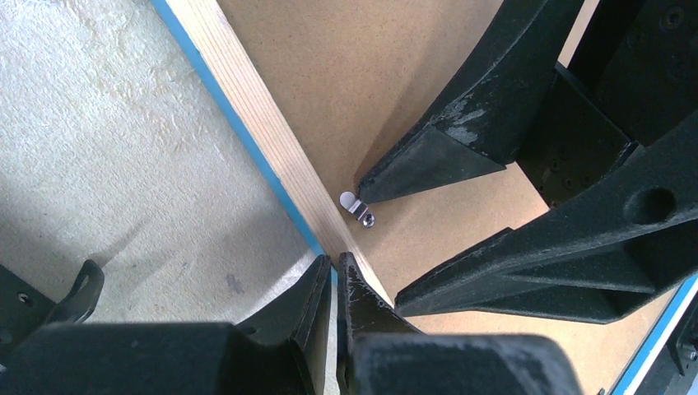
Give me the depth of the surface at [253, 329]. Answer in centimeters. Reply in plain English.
In this image, the depth of the surface at [253, 329] is roughly 7.2 cm.
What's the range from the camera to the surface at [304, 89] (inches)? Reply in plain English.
Relative to the camera, the surface at [304, 89] sits at a depth of 5.6 in.
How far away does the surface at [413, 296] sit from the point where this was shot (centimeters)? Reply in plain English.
The surface at [413, 296] is at a depth of 11.7 cm.
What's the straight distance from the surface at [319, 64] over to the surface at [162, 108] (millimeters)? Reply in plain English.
Measured in 3D, the distance from the surface at [319, 64] to the surface at [162, 108] is 62 mm.
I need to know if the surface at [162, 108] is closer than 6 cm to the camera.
No.
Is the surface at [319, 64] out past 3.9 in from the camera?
Yes.
